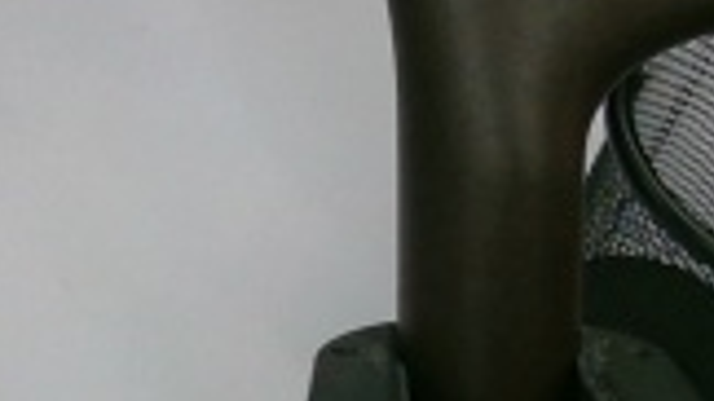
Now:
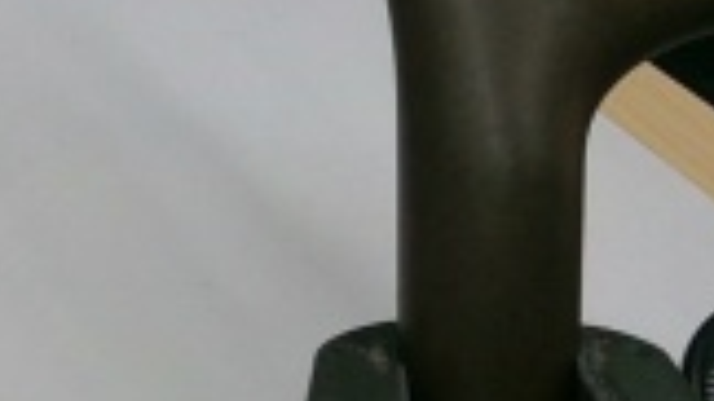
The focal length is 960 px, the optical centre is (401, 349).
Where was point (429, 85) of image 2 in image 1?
on the gripper
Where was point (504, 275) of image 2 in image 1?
on the gripper
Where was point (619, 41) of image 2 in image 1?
on the gripper
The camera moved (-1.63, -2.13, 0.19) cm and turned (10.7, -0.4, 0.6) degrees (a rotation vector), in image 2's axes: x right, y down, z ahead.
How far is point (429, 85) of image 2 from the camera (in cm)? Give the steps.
In image 1: it moves with the camera, so can't triangulate
Depth by eye ≈ 8.0 cm
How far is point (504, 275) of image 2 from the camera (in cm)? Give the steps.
In image 1: it moves with the camera, so can't triangulate
Depth by eye ≈ 8.1 cm
